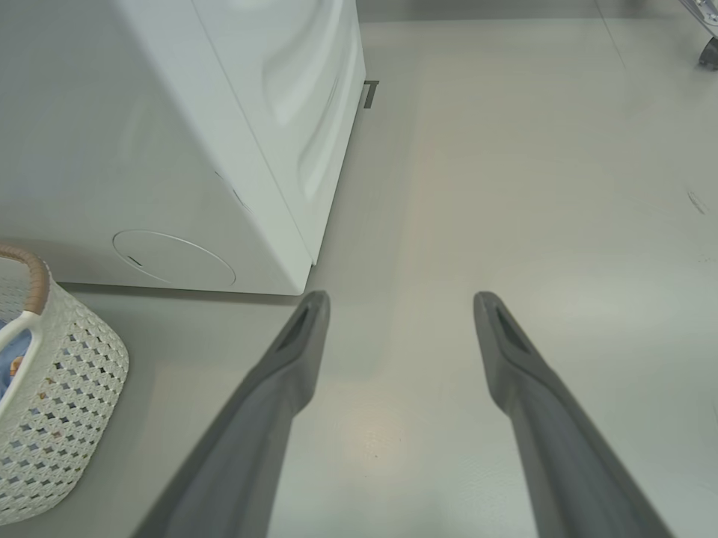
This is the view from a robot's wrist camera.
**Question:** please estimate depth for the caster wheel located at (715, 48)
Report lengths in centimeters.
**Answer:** 59.4

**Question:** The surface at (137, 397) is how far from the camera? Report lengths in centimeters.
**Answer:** 38.8

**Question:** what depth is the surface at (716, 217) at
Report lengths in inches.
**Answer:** 16.4

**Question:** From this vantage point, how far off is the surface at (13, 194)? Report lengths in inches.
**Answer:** 12.0

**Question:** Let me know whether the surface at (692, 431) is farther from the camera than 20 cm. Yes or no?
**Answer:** Yes.

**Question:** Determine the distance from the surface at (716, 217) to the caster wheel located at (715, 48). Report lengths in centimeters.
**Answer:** 40.3

